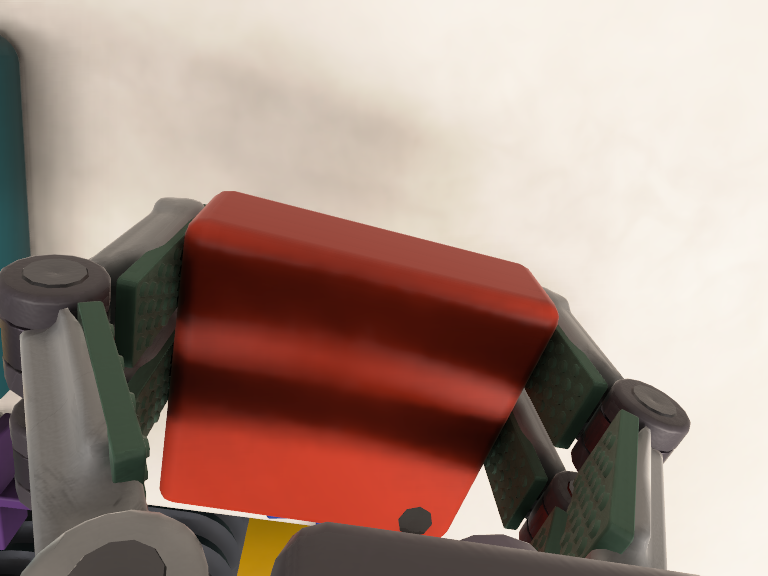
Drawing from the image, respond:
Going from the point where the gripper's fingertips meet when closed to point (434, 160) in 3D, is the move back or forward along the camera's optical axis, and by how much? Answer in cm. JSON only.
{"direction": "forward", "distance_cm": 12.8}

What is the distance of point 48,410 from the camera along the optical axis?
0.062 metres

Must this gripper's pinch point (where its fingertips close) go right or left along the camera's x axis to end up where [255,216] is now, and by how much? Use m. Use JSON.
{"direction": "left", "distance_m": 0.021}

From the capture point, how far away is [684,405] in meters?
0.361

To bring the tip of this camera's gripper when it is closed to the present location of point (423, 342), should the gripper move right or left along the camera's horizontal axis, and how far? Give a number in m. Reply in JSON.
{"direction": "right", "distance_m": 0.018}

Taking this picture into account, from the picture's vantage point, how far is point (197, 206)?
11.8 centimetres

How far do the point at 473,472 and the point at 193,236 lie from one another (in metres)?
0.099

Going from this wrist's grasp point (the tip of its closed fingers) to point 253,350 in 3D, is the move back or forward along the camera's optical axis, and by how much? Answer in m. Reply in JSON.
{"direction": "back", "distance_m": 0.024}

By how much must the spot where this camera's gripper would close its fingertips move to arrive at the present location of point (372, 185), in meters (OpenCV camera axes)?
(0.002, -0.073, 0.132)

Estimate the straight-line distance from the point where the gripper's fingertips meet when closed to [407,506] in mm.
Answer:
54

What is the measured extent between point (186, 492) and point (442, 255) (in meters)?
0.098

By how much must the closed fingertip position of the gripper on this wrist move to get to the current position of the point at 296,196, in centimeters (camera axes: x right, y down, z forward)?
(-4.2, -6.6, 13.3)

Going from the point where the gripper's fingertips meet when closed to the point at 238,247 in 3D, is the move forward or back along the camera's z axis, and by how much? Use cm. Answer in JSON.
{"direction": "back", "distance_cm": 3.6}

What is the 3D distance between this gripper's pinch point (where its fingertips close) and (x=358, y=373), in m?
0.021

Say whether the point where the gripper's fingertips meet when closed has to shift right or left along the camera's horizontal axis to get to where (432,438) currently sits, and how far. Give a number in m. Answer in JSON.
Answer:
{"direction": "right", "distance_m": 0.021}

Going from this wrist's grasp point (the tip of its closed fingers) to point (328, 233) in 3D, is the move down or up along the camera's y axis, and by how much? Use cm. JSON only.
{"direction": "up", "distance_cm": 2.7}

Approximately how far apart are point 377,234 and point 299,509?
8.4cm

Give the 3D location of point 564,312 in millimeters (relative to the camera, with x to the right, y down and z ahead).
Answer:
(49, 7, 127)

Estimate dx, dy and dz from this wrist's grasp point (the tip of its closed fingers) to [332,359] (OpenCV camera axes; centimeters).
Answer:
(-0.4, 0.3, -2.2)

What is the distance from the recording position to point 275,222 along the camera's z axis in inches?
4.27
